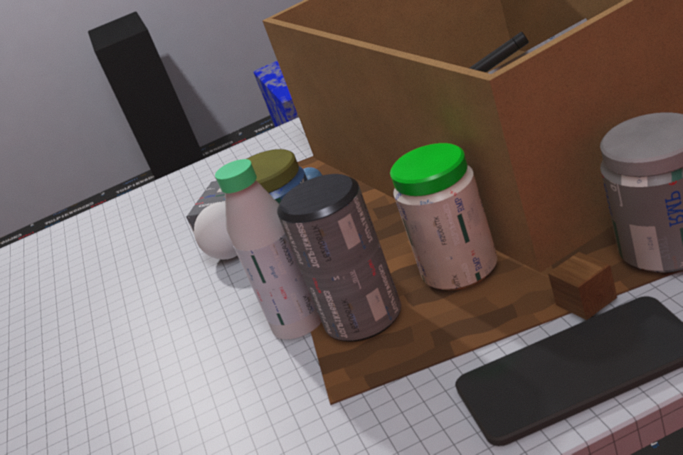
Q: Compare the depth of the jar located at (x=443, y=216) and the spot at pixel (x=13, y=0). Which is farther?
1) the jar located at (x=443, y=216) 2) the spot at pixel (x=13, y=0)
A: 2
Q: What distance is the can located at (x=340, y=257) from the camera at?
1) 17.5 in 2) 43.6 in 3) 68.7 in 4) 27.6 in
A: 4
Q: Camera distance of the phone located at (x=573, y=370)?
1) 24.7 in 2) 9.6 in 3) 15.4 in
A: 1
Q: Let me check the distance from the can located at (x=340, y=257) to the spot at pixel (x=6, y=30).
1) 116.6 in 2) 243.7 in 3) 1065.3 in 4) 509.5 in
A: 1
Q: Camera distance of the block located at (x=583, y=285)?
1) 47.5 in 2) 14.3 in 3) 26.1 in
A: 3
